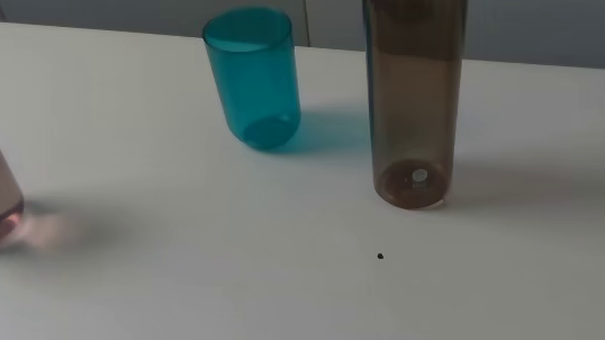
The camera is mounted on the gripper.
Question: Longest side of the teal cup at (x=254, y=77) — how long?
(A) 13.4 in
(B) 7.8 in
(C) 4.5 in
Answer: C

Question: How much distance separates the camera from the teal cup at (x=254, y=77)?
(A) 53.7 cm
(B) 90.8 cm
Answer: A

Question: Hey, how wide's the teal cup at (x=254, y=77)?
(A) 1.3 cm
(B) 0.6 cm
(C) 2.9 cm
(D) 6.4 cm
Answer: D

